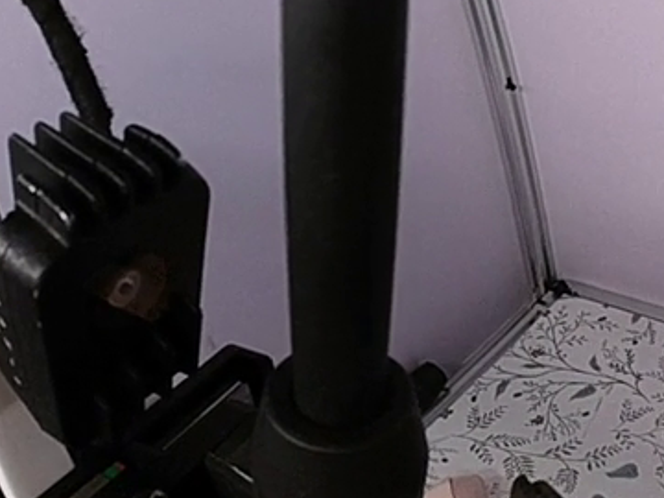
how far away is pixel (618, 48) from the camera in this shot Answer: approximately 23 inches
Is the gap between the camera and pixel (430, 292) smaller than 50 inches? Write 1 for yes and 0 for no. Answer: 1
Report the depth value at pixel (548, 288). Answer: approximately 32 inches
Depth comparison between pixel (209, 347) and pixel (141, 45): which is farther? Answer: pixel (209, 347)
Pick the farther one: pixel (54, 445) or pixel (484, 325). Answer: pixel (484, 325)
I want to know how far pixel (484, 325) is from pixel (430, 292). Answer: approximately 5 inches
Between pixel (141, 45) and pixel (548, 288), what's the distance? Answer: approximately 24 inches
